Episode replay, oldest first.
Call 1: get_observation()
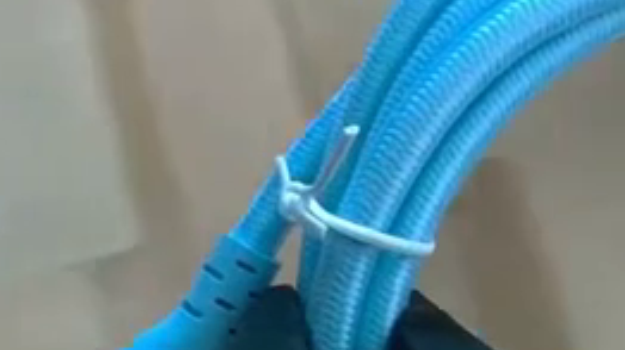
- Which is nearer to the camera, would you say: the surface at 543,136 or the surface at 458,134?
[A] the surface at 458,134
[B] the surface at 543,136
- [A] the surface at 458,134
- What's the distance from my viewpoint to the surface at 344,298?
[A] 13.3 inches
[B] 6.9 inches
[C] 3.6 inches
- [C] 3.6 inches
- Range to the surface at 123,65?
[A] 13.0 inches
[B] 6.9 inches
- [B] 6.9 inches
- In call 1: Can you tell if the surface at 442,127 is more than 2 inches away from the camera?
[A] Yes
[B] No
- [A] Yes
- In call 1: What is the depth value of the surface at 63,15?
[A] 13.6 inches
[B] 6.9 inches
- [B] 6.9 inches
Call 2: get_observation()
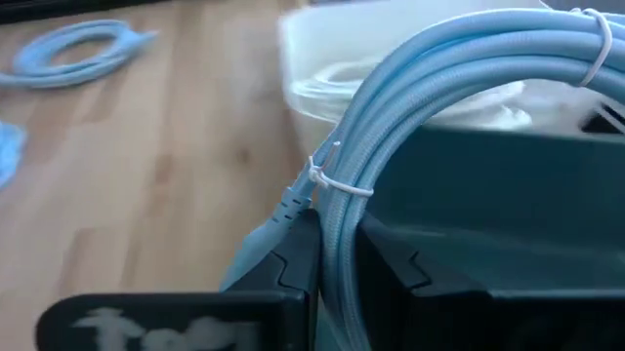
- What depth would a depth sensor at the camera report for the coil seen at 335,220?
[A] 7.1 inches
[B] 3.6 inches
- [B] 3.6 inches
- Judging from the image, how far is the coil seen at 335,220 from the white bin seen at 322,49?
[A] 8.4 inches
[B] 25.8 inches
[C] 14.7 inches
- [A] 8.4 inches
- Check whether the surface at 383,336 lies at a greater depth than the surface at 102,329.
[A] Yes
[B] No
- [A] Yes
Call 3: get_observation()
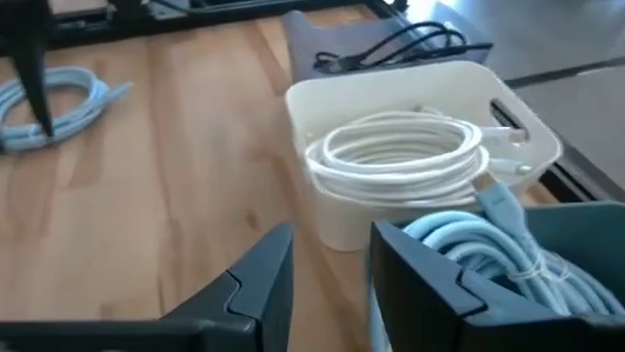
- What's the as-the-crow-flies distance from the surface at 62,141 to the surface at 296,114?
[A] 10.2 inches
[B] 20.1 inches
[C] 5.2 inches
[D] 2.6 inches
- [A] 10.2 inches
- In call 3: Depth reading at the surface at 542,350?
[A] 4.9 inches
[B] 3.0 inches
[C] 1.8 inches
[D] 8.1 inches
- [C] 1.8 inches
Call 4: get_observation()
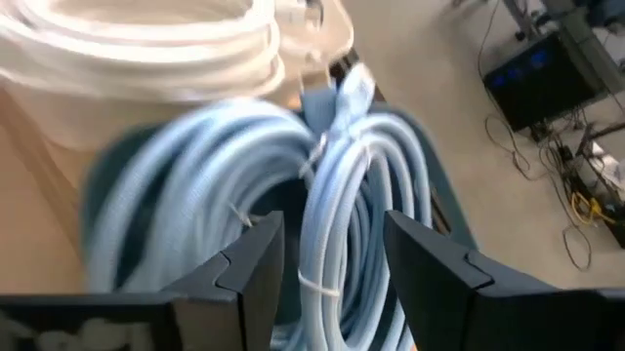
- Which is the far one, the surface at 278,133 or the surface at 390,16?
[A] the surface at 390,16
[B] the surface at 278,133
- [A] the surface at 390,16
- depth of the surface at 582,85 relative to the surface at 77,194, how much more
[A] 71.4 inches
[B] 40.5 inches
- [A] 71.4 inches
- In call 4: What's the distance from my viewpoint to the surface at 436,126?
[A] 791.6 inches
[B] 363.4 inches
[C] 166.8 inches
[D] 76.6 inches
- [D] 76.6 inches
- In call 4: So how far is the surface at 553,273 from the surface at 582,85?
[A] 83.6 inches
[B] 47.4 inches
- [B] 47.4 inches
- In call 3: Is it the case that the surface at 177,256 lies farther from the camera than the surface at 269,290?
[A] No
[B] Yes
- [B] Yes
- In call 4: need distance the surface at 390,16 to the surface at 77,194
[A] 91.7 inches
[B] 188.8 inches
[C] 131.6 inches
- [A] 91.7 inches
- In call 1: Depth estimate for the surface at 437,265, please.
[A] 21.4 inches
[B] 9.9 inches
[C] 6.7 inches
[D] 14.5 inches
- [C] 6.7 inches
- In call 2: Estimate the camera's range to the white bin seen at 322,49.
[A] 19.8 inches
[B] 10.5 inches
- [B] 10.5 inches
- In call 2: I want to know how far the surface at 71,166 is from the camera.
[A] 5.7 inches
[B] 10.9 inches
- [B] 10.9 inches
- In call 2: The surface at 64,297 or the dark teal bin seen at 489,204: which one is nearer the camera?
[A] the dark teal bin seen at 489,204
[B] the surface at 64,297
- [A] the dark teal bin seen at 489,204
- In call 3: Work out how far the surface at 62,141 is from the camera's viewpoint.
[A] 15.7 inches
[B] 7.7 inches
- [A] 15.7 inches
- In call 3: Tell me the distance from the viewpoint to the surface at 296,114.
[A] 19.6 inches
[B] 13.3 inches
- [B] 13.3 inches
